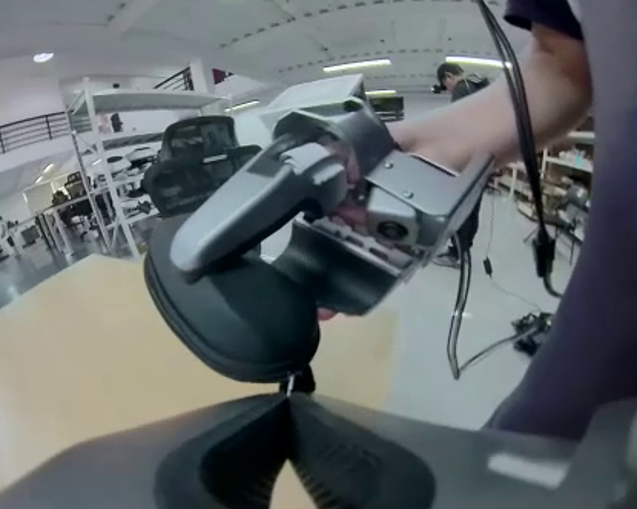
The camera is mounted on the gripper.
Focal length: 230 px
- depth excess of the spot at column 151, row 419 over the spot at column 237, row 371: 4.9 cm
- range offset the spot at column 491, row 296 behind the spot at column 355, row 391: 134.5 cm
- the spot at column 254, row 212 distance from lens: 11.9 cm
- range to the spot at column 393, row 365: 22.9 cm
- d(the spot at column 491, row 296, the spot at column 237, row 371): 198.5 cm
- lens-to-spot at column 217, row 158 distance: 77.7 cm
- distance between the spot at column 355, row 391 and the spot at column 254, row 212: 19.0 cm
